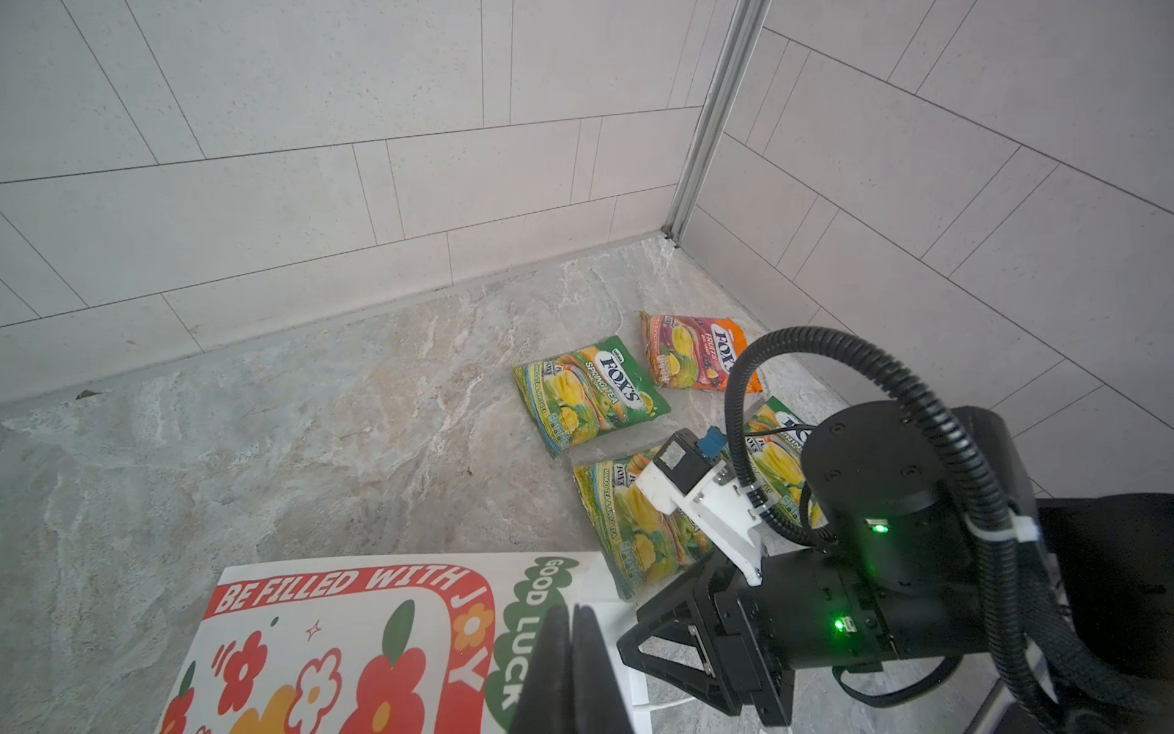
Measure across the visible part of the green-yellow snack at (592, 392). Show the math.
Physical size ≈ 11.6 cm
Endpoints: (576, 350), (607, 432)
Size in the image = √((607 - 576)² + (432 - 350)²) = 88 px
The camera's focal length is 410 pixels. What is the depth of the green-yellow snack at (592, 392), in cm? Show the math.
Depth = focal length · physical size / size in the image = 410 · 11.6 / 88 = 54.0 cm
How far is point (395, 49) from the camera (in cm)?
42.2
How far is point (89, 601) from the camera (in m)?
0.343
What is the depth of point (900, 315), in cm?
56.1
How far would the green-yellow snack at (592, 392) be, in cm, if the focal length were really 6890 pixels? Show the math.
Depth = focal length · physical size / size in the image = 6890 · 11.6 / 88 = 908.2 cm
